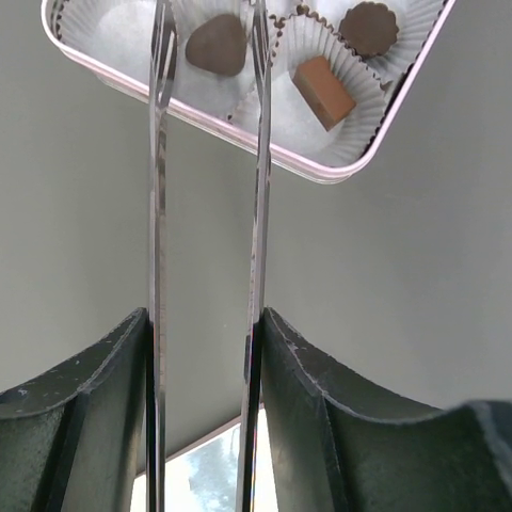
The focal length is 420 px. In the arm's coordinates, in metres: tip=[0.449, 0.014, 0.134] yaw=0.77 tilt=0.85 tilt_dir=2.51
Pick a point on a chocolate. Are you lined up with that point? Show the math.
Chocolate: at (217, 47)
Going straight down, the gripper lands at: (241, 285)
Offset right in the picture ≈ -0.012 m
Offset up in the picture ≈ 0.133 m
Picture right, in the arm's axes = (cos(yaw), sin(yaw)) = (cos(0.77), sin(0.77)) = (0.718, 0.696)
Picture up, in the arm's axes = (-sin(yaw), cos(yaw)) = (-0.696, 0.718)
Move = offset right × picture right + offset up × picture up = -0.012 × (0.718, 0.696) + 0.133 × (-0.696, 0.718) = (-0.101, 0.087) m
Goal = tip + move = (0.449, 0.014) + (-0.101, 0.087) = (0.348, 0.101) m
Length of the move = √((-0.101)² + 0.087²) = 0.133 m
Lined up (within 0.02 m)? 0.133 ≥ 0.02, so no
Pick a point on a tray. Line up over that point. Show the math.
Tray: at (302, 165)
Going straight down, the gripper lands at: (241, 285)
Offset right in the picture ≈ 0.034 m
Offset up in the picture ≈ 0.064 m
Picture right, in the arm's axes = (cos(yaw), sin(yaw)) = (cos(0.77), sin(0.77)) = (0.718, 0.696)
Picture up, in the arm's axes = (-sin(yaw), cos(yaw)) = (-0.696, 0.718)
Move = offset right × picture right + offset up × picture up = 0.034 × (0.718, 0.696) + 0.064 × (-0.696, 0.718) = (-0.020, 0.070) m
Goal = tip + move = (0.449, 0.014) + (-0.020, 0.070) = (0.429, 0.084) m
Length of the move = √((-0.020)² + 0.070²) = 0.073 m
Lined up already (within 0.02 m)? 0.073 ≥ 0.02, so no
